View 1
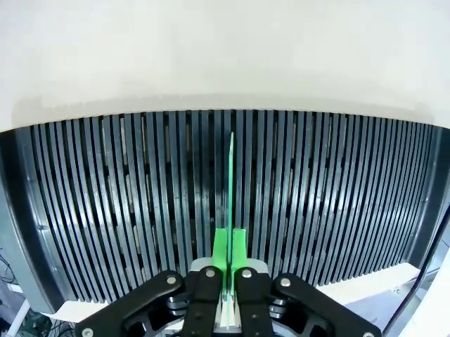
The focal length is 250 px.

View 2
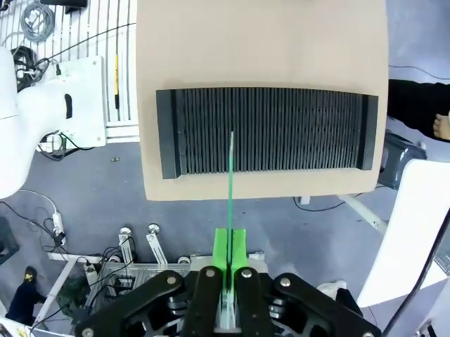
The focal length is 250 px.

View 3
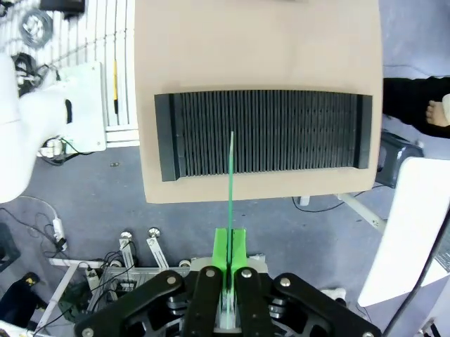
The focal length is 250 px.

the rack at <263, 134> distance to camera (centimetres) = 52.8
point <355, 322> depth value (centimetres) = 6.8
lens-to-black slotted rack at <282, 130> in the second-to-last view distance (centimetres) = 51.8
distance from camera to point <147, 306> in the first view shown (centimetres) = 8.4
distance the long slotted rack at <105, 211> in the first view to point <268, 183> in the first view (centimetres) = 13.1
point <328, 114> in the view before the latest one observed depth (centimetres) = 51.3
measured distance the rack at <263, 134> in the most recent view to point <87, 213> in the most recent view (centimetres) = 144.0
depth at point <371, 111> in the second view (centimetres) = 49.3
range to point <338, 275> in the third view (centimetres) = 186.1
